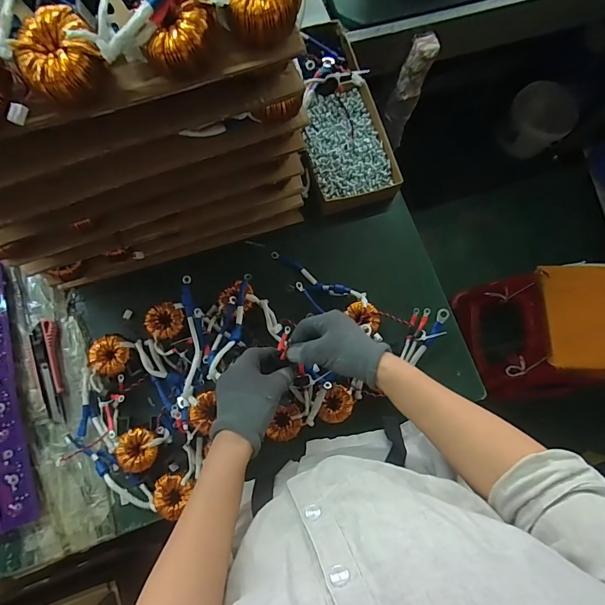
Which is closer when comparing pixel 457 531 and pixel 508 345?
pixel 457 531

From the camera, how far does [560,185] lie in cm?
150.3

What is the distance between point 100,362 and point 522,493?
1.781ft

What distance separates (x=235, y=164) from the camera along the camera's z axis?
484 mm

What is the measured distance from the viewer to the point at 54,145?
0.36m

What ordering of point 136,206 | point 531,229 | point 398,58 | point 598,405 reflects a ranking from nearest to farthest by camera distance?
point 136,206
point 398,58
point 598,405
point 531,229

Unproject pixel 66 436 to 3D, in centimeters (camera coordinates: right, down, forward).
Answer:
(-33.7, 19.2, 55.3)

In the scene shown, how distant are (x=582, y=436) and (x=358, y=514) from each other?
149.1 cm

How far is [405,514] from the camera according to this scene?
11.47 inches

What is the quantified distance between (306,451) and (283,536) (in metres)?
0.21

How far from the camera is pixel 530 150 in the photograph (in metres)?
1.44

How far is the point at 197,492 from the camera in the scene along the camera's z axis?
38.5 centimetres

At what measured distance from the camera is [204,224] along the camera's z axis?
1.847 feet

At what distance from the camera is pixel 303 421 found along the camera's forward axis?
1.815ft

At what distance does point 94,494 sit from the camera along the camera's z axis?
0.55 m

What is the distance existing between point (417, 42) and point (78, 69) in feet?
2.31

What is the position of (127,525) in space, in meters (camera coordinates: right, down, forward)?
(-0.246, 0.314, 0.546)

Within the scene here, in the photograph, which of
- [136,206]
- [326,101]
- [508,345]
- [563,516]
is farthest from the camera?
[508,345]

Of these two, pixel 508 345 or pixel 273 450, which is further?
pixel 508 345

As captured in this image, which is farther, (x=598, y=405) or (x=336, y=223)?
(x=598, y=405)

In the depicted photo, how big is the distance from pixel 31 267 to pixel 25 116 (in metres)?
0.28

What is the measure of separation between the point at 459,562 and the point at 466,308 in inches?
43.19

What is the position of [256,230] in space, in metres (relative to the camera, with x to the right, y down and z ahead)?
(-0.076, -0.118, 0.637)
